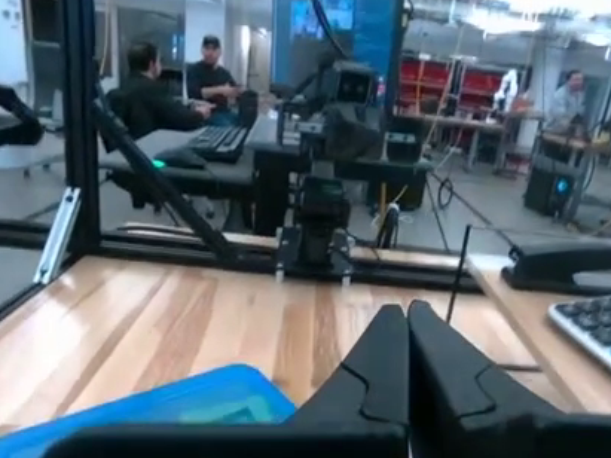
distance from camera to pixel (189, 192)? No need to be exact. Don't use digits.
forty-five inches
Estimate the camera's range to pixel (274, 330). No need to be exact. Don't use digits.
twenty-five inches
What is the depth value of pixel (15, 2)? No need to be exact. Don't use digits.
one hundred fifty inches
Would pixel (30, 368) be more than 8 inches from the camera in this shot? (yes/no)
yes
How far is pixel (458, 173) from where the picture was taken? No need to be exact. Don't use digits.
one hundred eighty-nine inches
For pixel (345, 301) and pixel (262, 197), which is farther from the camera?
pixel (262, 197)
Give me the direct distance from pixel (30, 368) to pixel (15, 2). No need to be exact. Don't use digits.
one hundred sixty-six inches
